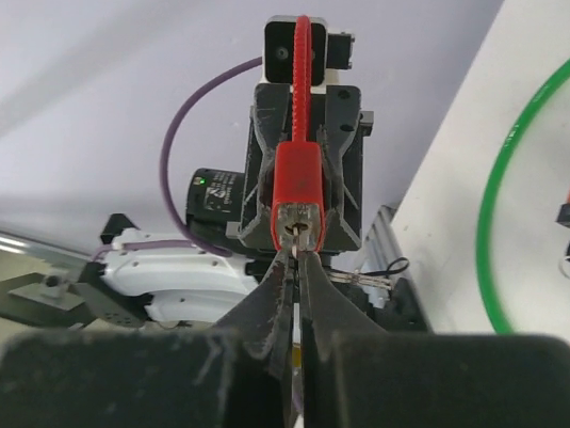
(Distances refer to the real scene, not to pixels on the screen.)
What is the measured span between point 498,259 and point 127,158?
632 mm

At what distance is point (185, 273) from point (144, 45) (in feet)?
1.402

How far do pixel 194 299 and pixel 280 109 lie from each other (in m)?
0.318

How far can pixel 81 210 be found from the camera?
0.826m

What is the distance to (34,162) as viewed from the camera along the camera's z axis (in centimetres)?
77.4

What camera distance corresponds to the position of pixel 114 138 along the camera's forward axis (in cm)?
74.5

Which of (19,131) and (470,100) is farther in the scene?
(19,131)

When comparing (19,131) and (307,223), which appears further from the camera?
(19,131)

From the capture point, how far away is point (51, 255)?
35.09 inches

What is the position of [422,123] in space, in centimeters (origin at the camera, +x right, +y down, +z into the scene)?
(24.3, -16.0, 71.9)

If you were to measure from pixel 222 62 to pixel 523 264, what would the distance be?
1.736ft

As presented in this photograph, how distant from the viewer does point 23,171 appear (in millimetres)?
784

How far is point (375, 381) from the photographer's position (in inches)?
1.25

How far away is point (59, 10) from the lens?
636 mm

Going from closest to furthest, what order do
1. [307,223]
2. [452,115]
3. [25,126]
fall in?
1. [307,223]
2. [452,115]
3. [25,126]

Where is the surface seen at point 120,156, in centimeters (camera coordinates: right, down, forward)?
(-29.8, -10.5, 76.3)

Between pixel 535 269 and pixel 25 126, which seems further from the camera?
pixel 25 126

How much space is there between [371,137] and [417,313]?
1.116 feet

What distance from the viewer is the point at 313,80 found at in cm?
28.0

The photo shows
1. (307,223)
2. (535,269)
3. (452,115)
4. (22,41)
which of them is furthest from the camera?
(22,41)

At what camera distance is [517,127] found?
0.428m

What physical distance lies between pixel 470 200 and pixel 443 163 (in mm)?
111

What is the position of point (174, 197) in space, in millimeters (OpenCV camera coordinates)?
(-213, -31, 809)
